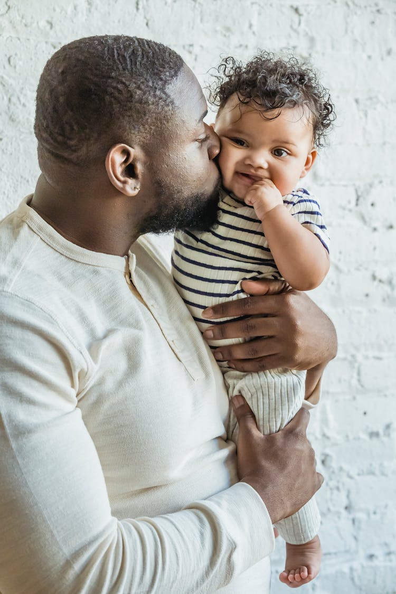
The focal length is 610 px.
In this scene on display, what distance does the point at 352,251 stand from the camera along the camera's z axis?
5.63 feet

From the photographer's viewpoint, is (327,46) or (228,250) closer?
(228,250)

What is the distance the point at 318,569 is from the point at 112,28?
1.28 meters

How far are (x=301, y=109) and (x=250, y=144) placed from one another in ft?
0.38

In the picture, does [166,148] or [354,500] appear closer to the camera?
[166,148]

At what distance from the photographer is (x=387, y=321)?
5.76ft

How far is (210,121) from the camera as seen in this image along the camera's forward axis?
1.55m

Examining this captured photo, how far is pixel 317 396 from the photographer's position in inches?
51.8

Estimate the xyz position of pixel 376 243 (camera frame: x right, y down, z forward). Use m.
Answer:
(0.51, -0.15, 1.73)

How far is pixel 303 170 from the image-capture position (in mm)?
1179

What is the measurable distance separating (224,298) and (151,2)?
815 millimetres

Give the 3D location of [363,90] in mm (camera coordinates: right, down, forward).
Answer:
(450, -563, 1651)

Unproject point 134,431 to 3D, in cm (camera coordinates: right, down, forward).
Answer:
(-9, 19, 87)

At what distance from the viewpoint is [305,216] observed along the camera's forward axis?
1.09 metres

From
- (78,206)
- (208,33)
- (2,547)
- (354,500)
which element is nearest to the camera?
(2,547)

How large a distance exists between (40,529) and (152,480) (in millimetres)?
212

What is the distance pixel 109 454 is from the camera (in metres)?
0.88

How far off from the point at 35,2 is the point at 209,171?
696 millimetres

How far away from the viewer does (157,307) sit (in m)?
1.01

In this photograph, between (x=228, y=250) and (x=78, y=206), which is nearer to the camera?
(x=78, y=206)

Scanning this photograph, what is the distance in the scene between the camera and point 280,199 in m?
1.05

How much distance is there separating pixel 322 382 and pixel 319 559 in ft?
1.97

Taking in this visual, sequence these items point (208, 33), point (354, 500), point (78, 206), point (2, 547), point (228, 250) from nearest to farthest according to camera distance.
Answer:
point (2, 547)
point (78, 206)
point (228, 250)
point (208, 33)
point (354, 500)
